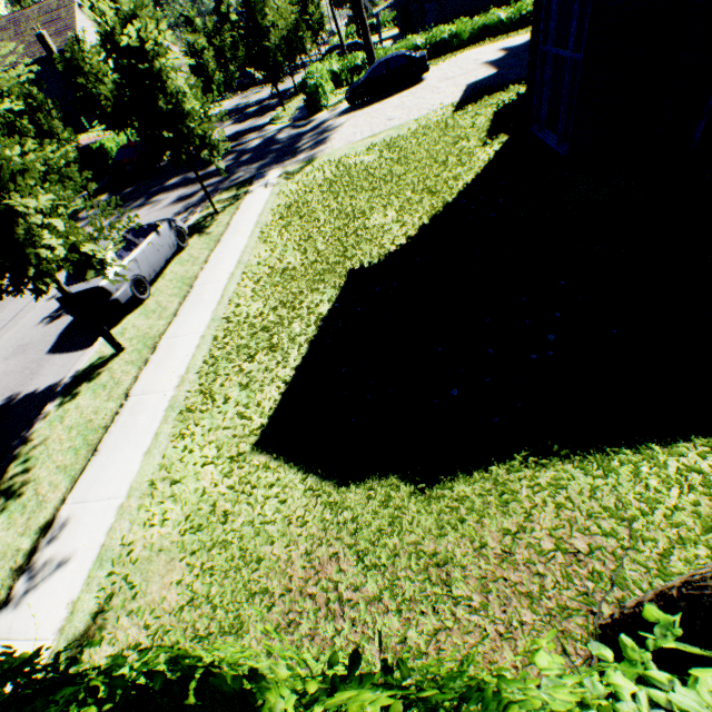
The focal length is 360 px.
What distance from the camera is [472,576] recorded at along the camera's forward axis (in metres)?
3.50

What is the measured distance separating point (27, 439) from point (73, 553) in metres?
3.49

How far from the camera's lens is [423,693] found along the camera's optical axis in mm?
1122

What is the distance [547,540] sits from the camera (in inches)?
138

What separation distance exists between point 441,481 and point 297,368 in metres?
3.54

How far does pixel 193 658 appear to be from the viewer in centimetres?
264

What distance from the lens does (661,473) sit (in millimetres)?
3588

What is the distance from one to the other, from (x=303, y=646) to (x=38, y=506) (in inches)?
208

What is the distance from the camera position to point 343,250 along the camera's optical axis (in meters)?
9.55

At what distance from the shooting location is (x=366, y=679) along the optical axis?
1.36 metres

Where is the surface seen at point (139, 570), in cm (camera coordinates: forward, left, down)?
(491, 298, 295)

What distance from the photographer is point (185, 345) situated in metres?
8.31

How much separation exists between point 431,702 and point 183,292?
425 inches

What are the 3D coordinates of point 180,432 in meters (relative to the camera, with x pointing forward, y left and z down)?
(6.51, 3.20, 1.39)

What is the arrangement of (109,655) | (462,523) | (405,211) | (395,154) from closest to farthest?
(462,523)
(109,655)
(405,211)
(395,154)

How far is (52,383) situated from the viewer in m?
8.72

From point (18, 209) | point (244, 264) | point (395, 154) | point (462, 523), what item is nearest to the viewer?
point (462, 523)

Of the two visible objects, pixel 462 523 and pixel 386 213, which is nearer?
pixel 462 523

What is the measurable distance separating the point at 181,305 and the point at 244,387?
171 inches

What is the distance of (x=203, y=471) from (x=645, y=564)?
18.7 feet

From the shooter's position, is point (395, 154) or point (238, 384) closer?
point (238, 384)

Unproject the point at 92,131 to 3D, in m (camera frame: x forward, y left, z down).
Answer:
(41.69, 30.81, -26.25)

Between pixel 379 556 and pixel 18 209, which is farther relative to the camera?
pixel 18 209
